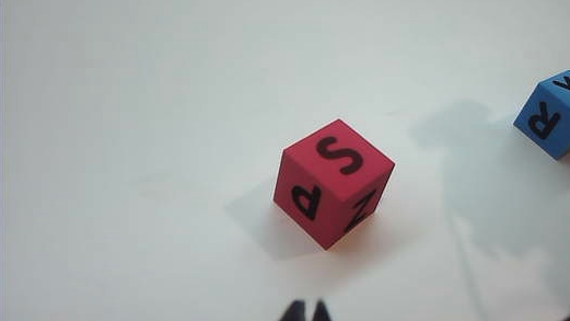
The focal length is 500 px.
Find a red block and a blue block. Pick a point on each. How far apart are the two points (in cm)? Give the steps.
Red block: pixel (334, 182), depth ~ 30.0 cm
Blue block: pixel (563, 113), depth ~ 42.6 cm
Offset in the image plane ~ 19.6 cm
Depth offset = 42.6 - 30.0 = 12.6 cm
Total distance = sqrt(offset in the image plane**2 + depth offset**2) = sqrt(19.6**2 + 12.6**2) = 23.3 cm
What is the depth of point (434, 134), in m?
0.435
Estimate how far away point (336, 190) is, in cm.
29.6
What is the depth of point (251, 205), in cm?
33.6
